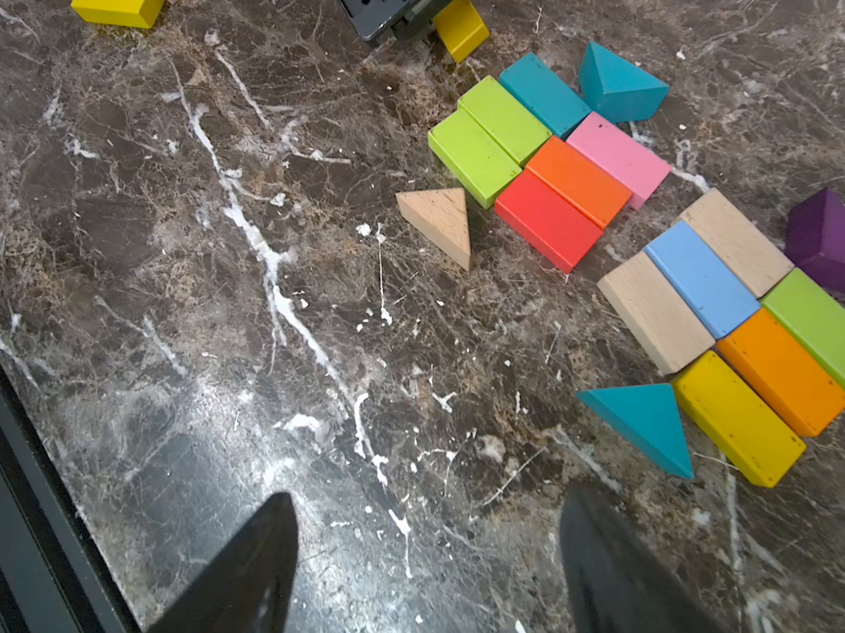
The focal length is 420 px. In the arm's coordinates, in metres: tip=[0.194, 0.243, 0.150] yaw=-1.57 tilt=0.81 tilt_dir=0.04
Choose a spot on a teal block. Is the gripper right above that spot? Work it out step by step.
Teal block: pixel (621, 92)
Going straight down, the gripper lands at: (445, 468)
Offset right in the picture ≈ 0.110 m
Offset up in the picture ≈ 0.201 m
Picture right, in the arm's axes = (cos(yaw), sin(yaw)) = (cos(-1.57), sin(-1.57)) = (0.001, -1.000)
Picture up, in the arm's axes = (-sin(yaw), cos(yaw)) = (1.000, 0.001)
Move = offset right * picture right + offset up * picture up = 0.110 * (0.001, -1.000) + 0.201 * (1.000, 0.001) = (0.201, -0.110) m
Target = tip + move = (0.194, 0.243) + (0.201, -0.110) = (0.395, 0.133) m
Distance to move = sqrt(0.201^2 + (-0.110)^2) = 0.229 m
Lined up (within 0.02 m)? 0.229 >= 0.02, so no
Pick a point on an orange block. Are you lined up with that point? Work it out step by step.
Orange block: pixel (766, 355)
Going straight down, the gripper lands at: (445, 468)
Offset right in the picture ≈ 0.170 m
Offset up in the picture ≈ 0.053 m
Picture right, in the arm's axes = (cos(yaw), sin(yaw)) = (cos(-1.57), sin(-1.57)) = (0.001, -1.000)
Picture up, in the arm's axes = (-sin(yaw), cos(yaw)) = (1.000, 0.001)
Move = offset right * picture right + offset up * picture up = 0.170 * (0.001, -1.000) + 0.053 * (1.000, 0.001) = (0.053, -0.170) m
Target = tip + move = (0.194, 0.243) + (0.053, -0.170) = (0.247, 0.073) m
Distance to move = sqrt(0.053^2 + (-0.170)^2) = 0.178 m
Lined up (within 0.02 m)? 0.178 >= 0.02, so no
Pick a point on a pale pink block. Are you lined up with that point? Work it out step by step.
Pale pink block: pixel (613, 150)
Going straight down, the gripper lands at: (445, 468)
Offset right in the picture ≈ 0.107 m
Offset up in the picture ≈ 0.172 m
Picture right, in the arm's axes = (cos(yaw), sin(yaw)) = (cos(-1.57), sin(-1.57)) = (0.001, -1.000)
Picture up, in the arm's axes = (-sin(yaw), cos(yaw)) = (1.000, 0.001)
Move = offset right * picture right + offset up * picture up = 0.107 * (0.001, -1.000) + 0.172 * (1.000, 0.001) = (0.172, -0.107) m
Target = tip + move = (0.194, 0.243) + (0.172, -0.107) = (0.366, 0.136) m
Distance to move = sqrt(0.172^2 + (-0.107)^2) = 0.203 m
Lined up (within 0.02 m)? 0.203 >= 0.02, so no
